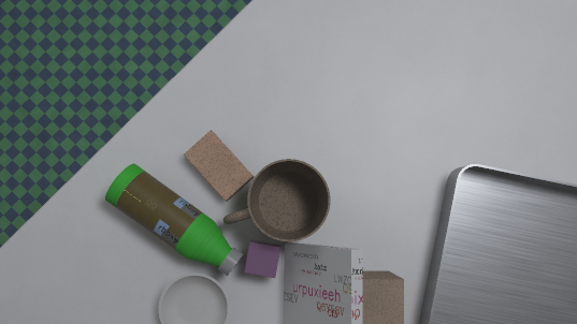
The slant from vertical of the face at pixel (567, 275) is 90 deg.
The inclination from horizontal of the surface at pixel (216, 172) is 0 deg.
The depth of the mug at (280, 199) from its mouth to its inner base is 0.07 meters.
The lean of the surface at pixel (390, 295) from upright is 90 deg.
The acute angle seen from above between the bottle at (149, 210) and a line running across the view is 36 deg.
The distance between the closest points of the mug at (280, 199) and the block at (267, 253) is 0.01 meters.
